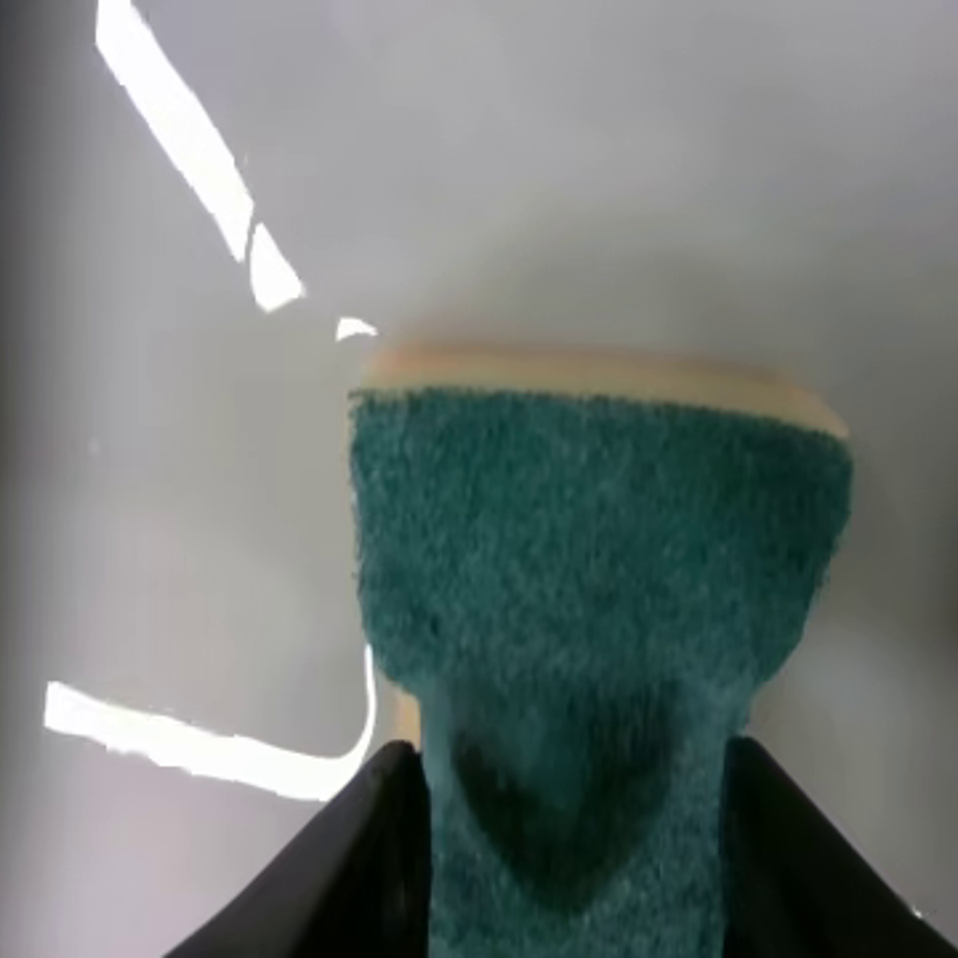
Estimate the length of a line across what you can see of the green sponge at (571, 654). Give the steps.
Physical size ≈ 4.7 cm
Edges: (373, 654), (789, 654)
Size in the image = 789 - 373 = 416 px
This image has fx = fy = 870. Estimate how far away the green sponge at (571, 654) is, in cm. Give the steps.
Depth = focal length × physical size / size in the image = 870 × 4.7 / 416 = 9.8 cm
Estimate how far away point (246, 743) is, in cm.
12.9
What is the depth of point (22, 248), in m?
0.112
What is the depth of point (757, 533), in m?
0.094
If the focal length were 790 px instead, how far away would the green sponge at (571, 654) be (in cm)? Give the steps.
Depth = focal length × physical size / size in the image = 790 × 4.7 / 416 = 8.9 cm
